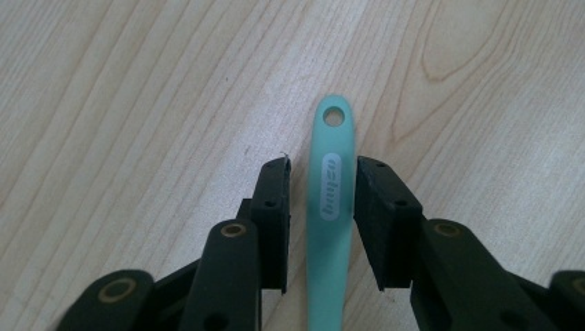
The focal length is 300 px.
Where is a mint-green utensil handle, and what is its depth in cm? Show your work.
Position in the image: (330, 193)
Edge pixels: (306, 212), (352, 214)
Size in the image = sqrt((352 - 306)**2 + (214 - 212)**2) = 46 px
Real size ~ 1.4 cm
Depth = focal length * real size / size in the image = 300 * 1.4 / 46 = 9.1 cm
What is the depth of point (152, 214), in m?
0.122
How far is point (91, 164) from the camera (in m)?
0.124
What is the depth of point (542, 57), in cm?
11.3
